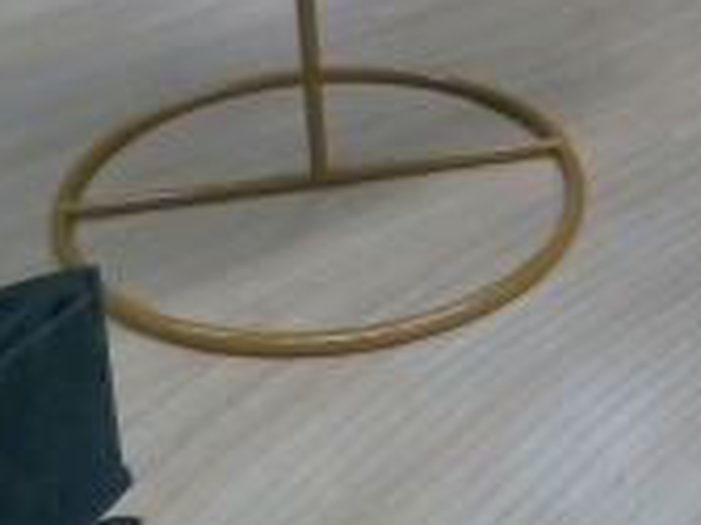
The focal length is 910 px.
Identify the one closer to the camera: point [367, 493] or point [258, 31]. -> point [367, 493]
Which is nearer to the camera, would you say: point [451, 489] or point [44, 52]? -> point [451, 489]
Can you tell how far point [652, 359] is from the camera? -> roughly 21.2 centimeters
Where along the depth axis is point [522, 350], counting from the camera? -> roughly 21.7 centimeters
Along the viewing direction, how far away is point [547, 149]? -> roughly 29.1 centimeters
I want to know how far point [547, 149] is from point [522, 350]. -> roughly 9.7 centimeters
